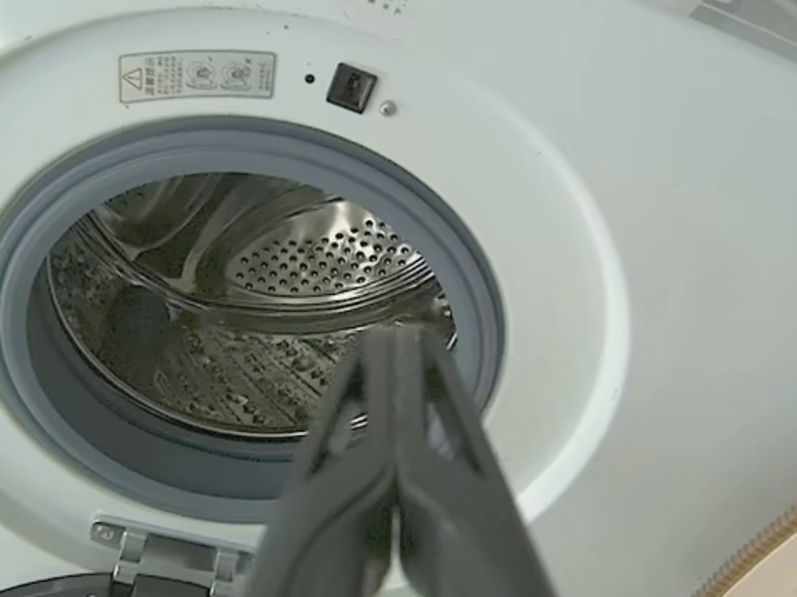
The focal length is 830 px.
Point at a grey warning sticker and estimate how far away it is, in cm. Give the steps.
Pixel: (155, 75)
Endpoints: (117, 78), (274, 72)
Size in pixels = √((274 − 117)² + (78 − 72)²) = 157 px
True size ≈ 8.2 cm
Distance = focal length × true size / size in pixels = 830 × 8.2 / 157 = 43.4 cm
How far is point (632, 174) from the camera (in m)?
0.451
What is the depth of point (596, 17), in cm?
39.8
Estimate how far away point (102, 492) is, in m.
0.635
